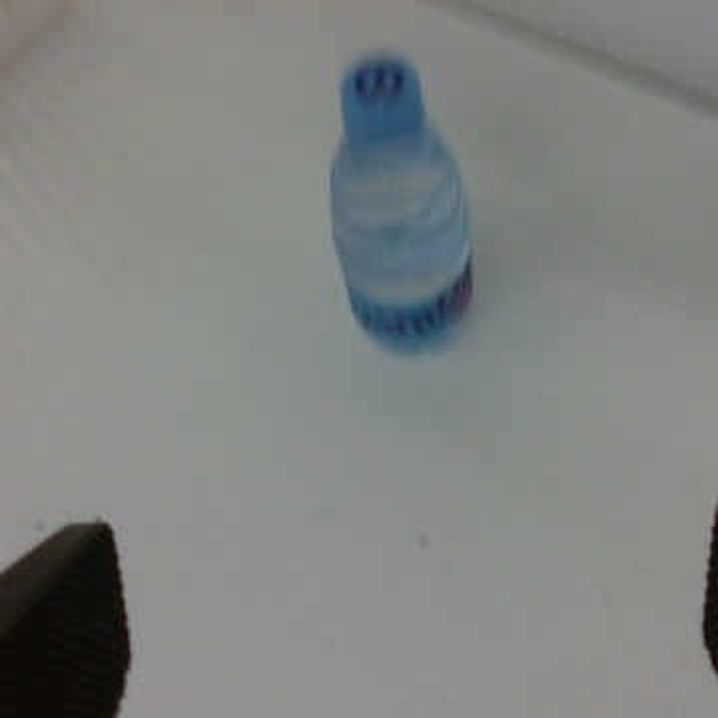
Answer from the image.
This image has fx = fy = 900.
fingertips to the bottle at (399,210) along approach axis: 29.0 cm.
